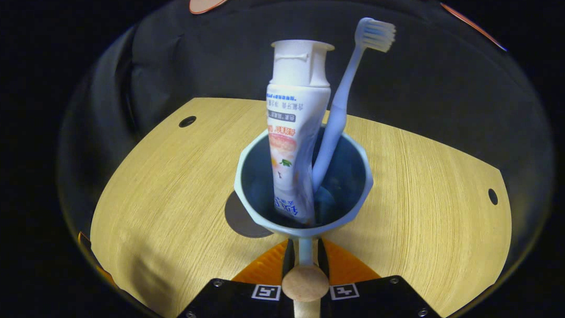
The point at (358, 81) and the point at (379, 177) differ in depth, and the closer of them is the point at (379, 177).
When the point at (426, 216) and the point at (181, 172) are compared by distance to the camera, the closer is the point at (426, 216).
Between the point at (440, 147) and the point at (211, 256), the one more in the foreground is the point at (211, 256).
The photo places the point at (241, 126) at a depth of 30.2 centimetres.
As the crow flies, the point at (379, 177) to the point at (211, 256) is 24.1 centimetres.
